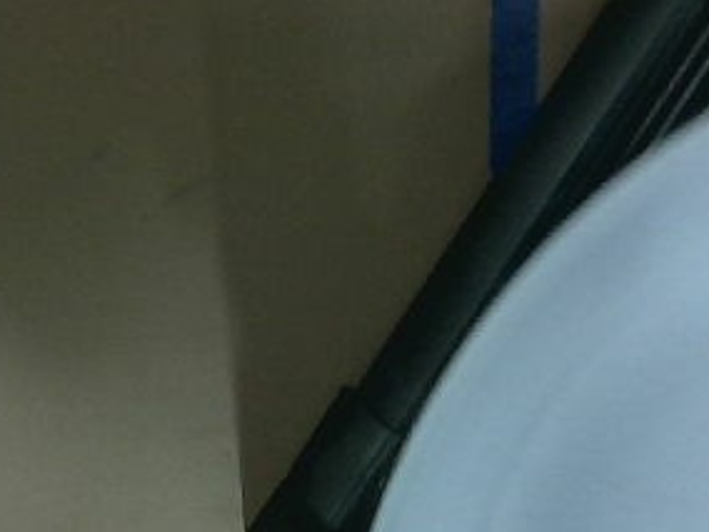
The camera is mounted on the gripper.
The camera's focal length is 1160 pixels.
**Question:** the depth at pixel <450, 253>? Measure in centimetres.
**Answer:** 23.7 centimetres.

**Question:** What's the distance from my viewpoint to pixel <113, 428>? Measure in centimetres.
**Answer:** 23.5 centimetres.

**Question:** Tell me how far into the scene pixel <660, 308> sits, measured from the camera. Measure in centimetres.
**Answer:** 18.5 centimetres.

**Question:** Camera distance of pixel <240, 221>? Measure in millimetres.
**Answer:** 231 millimetres.

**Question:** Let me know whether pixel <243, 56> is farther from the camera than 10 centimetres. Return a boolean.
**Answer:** True

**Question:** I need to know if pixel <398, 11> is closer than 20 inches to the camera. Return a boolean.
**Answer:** True

